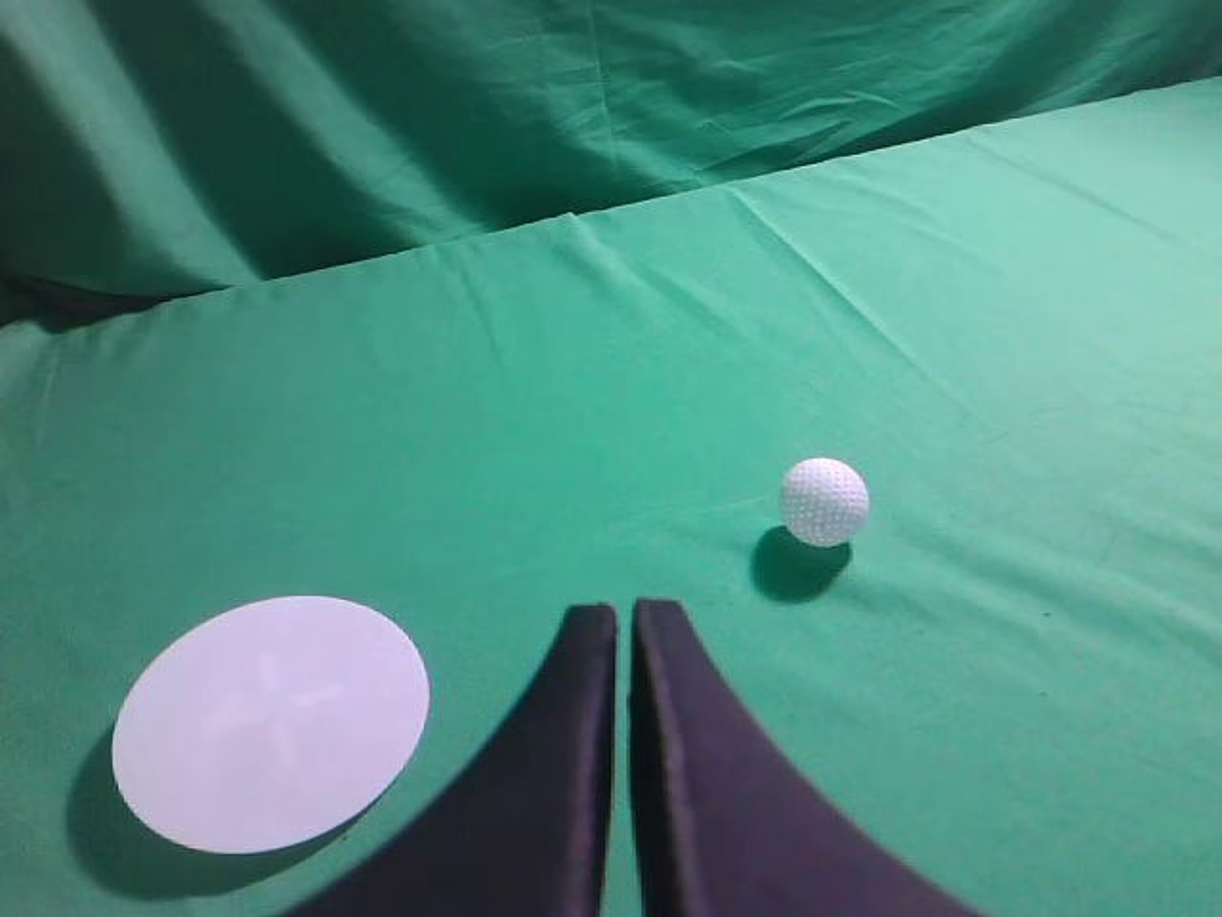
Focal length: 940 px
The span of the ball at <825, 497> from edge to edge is 0.038 meters.
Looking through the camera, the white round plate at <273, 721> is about 0.377 meters away.
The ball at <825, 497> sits 0.410 meters from the camera.
